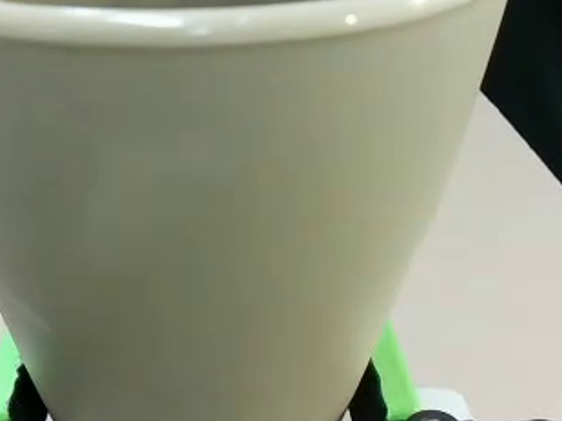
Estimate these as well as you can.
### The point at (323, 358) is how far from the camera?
It's 8.6 cm away.

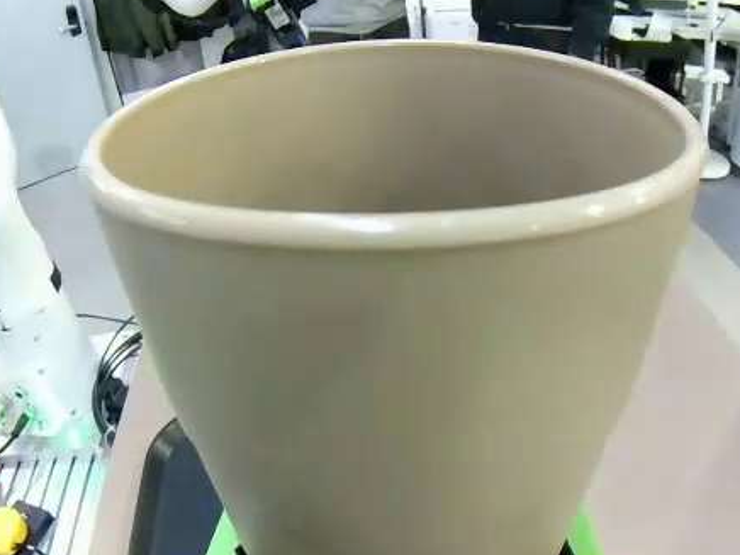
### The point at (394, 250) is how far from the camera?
It's 4.8 cm away.

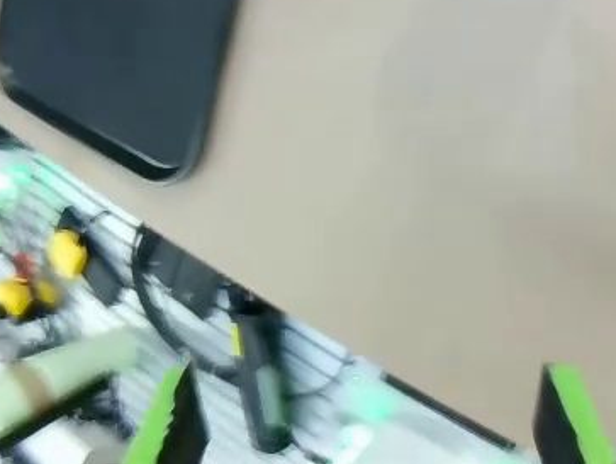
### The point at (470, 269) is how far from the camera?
It's 39.8 cm away.

